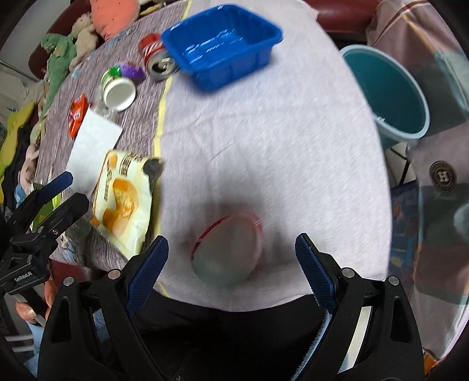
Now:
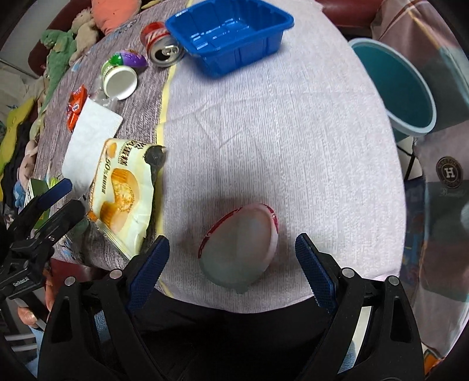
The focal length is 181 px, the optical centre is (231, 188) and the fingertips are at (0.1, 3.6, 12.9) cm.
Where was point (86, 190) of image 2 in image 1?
[89, 195]
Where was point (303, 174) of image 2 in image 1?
[288, 184]
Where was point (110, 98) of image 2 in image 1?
[110, 108]
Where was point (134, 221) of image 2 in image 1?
[134, 227]
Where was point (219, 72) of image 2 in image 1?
[212, 86]
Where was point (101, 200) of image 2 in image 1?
[103, 206]
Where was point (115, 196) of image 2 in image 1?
[117, 204]
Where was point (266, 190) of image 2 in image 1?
[253, 199]
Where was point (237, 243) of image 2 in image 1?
[225, 247]
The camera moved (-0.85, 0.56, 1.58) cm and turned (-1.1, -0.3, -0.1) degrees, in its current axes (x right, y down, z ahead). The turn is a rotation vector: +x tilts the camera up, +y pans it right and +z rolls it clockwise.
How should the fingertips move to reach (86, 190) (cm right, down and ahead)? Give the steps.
In image 1: (89, 195)
Lens distortion: too large to triangulate
Estimated depth ~ 20.5 cm
Right of the camera ~ -21.7 cm
Down from the camera ~ 0.2 cm
Offset = (right, down, depth) - fingertips = (-21.7, 0.2, 20.5) - (0.1, 3.6, 12.9) = (-21.8, -3.4, 7.6) cm
Between the fingers? no
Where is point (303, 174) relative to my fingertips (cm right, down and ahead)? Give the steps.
In image 1: (288, 184)
Lens distortion: too large to triangulate
Estimated depth ~ 14.9 cm
Right of the camera ~ 6.3 cm
Down from the camera ~ -1.2 cm
Offset = (right, down, depth) - fingertips = (6.3, -1.2, 14.9) - (0.1, 3.6, 12.9) = (6.2, -4.8, 2.0) cm
Between the fingers? no
